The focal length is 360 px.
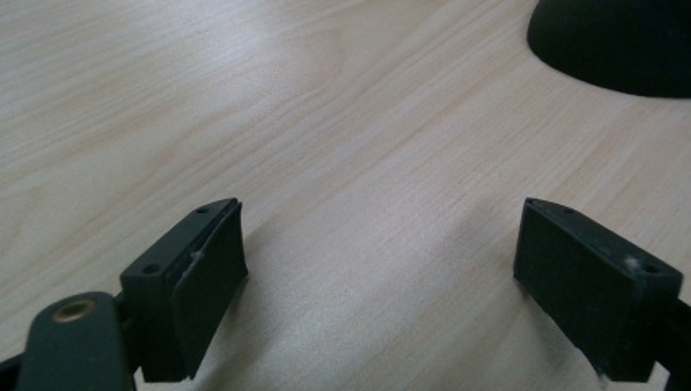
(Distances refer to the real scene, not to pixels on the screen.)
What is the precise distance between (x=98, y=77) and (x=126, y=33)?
0.03 meters

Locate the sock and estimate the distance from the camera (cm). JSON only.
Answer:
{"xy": [620, 44], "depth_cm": 14.4}

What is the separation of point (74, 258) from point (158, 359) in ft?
0.21

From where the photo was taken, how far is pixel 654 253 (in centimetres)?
10.8

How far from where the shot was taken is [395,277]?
10.3 cm

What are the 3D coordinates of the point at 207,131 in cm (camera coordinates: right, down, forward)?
(-5.0, -2.3, 12.8)

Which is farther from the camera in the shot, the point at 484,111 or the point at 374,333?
the point at 484,111

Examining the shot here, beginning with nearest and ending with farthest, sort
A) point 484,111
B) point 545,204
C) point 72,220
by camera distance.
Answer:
point 545,204 → point 72,220 → point 484,111

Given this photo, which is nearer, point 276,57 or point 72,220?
point 72,220

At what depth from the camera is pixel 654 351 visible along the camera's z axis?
0.202 ft

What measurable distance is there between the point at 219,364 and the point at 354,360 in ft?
0.12

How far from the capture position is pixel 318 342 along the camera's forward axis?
0.310 feet

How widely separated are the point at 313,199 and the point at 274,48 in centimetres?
7.5

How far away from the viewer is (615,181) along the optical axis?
4.76 inches

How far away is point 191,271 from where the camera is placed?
6.6 centimetres

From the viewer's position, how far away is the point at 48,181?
0.12 meters

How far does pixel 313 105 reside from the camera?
0.442 feet

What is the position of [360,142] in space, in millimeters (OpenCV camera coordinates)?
(5, -19, 127)
